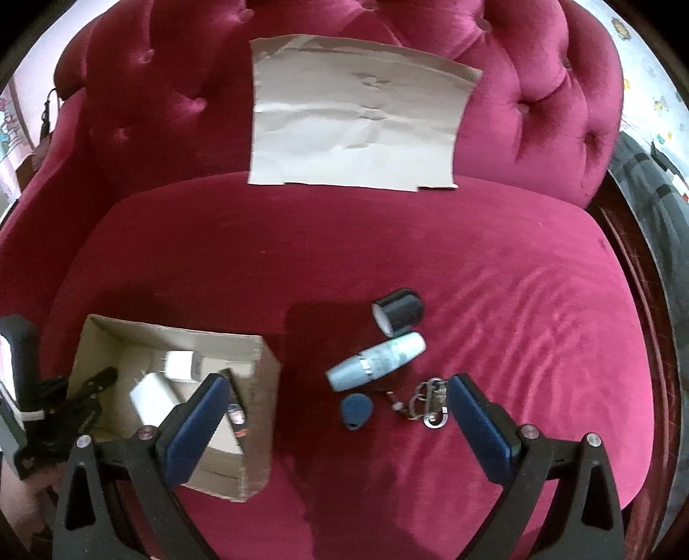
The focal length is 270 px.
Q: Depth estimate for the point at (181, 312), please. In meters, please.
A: 0.262 m.
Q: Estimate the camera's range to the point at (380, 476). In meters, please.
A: 0.190 m.
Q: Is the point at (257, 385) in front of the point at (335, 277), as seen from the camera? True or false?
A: True.
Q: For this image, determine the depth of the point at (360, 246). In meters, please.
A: 0.297 m.
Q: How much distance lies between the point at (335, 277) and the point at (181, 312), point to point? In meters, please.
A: 0.178 m.
